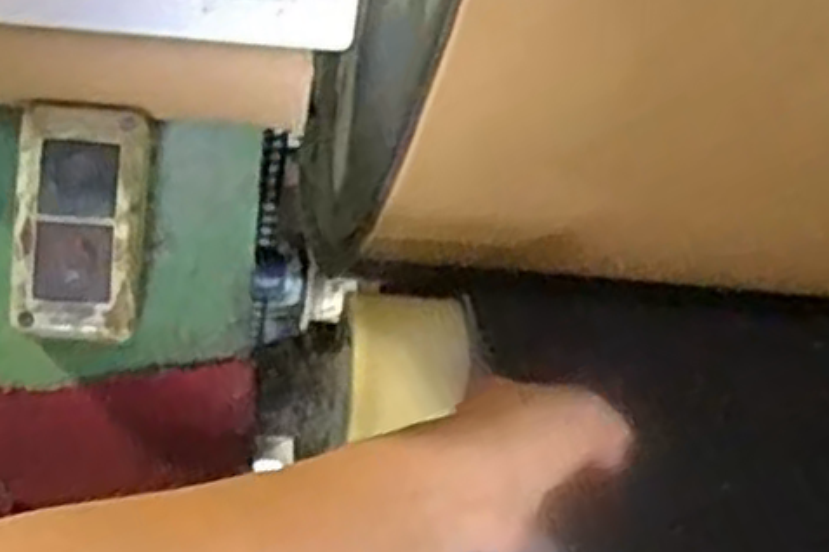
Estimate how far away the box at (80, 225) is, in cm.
40.2
